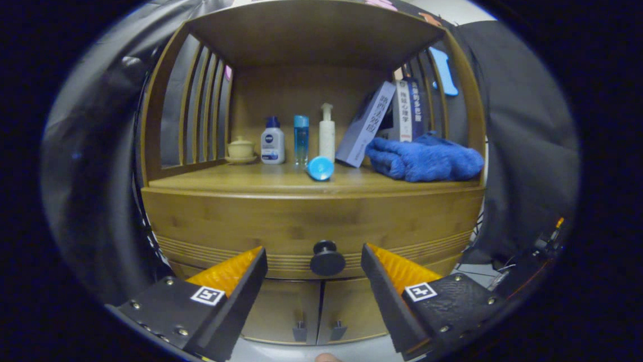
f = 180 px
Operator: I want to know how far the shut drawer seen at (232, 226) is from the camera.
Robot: Its depth is about 19.4 cm.
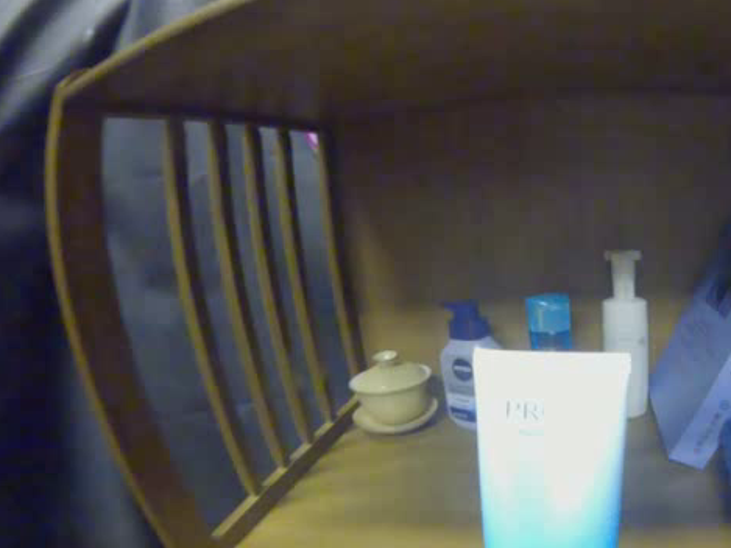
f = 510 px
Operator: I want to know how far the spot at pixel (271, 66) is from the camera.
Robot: Its depth is about 33.8 cm.
